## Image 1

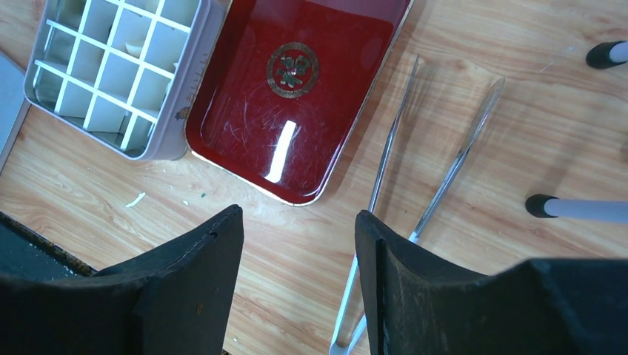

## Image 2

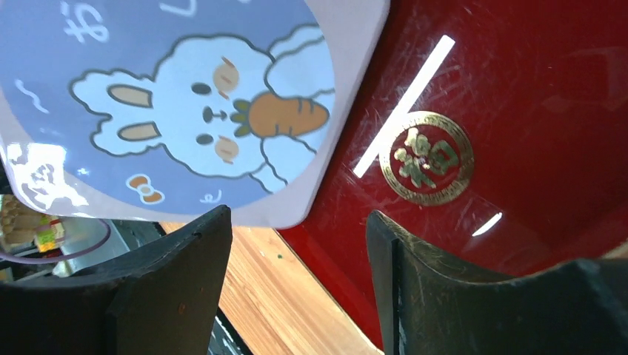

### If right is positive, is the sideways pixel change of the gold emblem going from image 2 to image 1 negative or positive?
negative

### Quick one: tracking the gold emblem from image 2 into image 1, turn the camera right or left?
left

